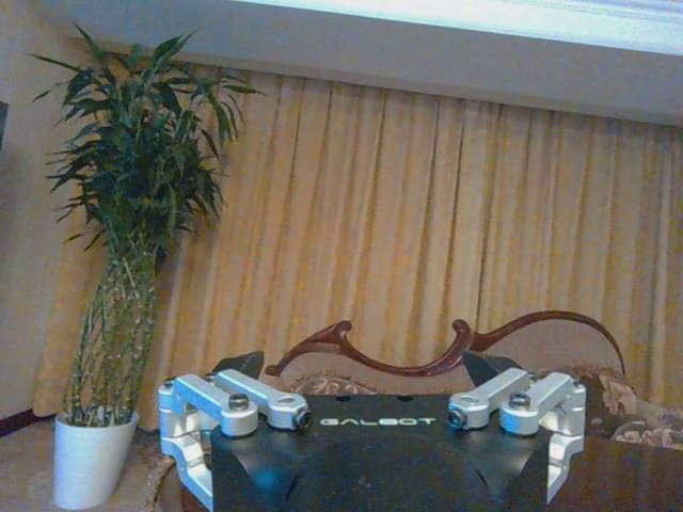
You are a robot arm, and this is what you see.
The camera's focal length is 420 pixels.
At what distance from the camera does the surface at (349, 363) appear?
Approximately 1.97 m
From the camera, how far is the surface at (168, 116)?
Approximately 1.81 m
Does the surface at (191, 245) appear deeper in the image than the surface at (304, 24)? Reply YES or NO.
YES
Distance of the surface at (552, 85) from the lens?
Approximately 2.26 m
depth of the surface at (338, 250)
Approximately 2.57 m
